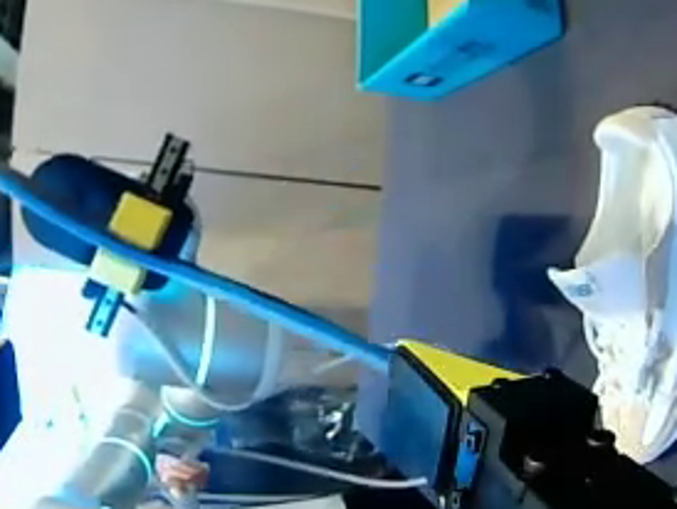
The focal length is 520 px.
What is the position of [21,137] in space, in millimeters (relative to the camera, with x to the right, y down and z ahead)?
(-1250, -442, 1751)

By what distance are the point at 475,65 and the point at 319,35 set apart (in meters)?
1.400

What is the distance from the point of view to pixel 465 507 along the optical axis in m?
0.092

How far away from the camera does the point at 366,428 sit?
41.39 inches

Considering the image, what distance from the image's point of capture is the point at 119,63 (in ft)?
5.767

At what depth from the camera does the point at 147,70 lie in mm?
1795

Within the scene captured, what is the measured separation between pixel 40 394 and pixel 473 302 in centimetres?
164.4

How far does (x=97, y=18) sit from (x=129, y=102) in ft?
1.180

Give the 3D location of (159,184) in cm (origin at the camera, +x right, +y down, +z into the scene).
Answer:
(-11.0, -4.3, 30.6)

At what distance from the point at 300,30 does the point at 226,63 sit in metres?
0.321

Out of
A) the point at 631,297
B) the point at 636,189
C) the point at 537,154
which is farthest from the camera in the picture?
the point at 537,154

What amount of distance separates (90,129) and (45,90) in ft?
0.805

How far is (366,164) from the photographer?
2151 mm

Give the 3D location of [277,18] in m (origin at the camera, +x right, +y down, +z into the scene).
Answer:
(-0.209, -0.906, 1.858)

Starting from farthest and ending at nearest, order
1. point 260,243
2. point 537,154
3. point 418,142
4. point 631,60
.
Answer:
point 260,243
point 418,142
point 537,154
point 631,60

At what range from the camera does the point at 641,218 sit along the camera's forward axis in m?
0.385

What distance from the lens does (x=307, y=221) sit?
2168mm

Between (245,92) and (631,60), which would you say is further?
(245,92)

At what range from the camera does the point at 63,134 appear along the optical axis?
5.886ft

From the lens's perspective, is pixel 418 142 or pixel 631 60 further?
pixel 418 142

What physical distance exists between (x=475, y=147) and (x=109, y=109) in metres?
1.564

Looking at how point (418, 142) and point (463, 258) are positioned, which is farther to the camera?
point (418, 142)

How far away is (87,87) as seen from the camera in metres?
1.757
